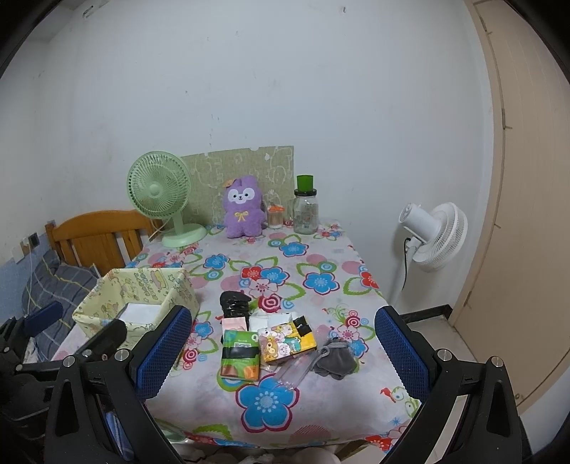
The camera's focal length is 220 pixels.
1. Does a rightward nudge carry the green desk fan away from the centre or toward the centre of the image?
toward the centre
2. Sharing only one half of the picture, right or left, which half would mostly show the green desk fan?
left
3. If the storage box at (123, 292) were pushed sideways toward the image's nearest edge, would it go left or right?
left
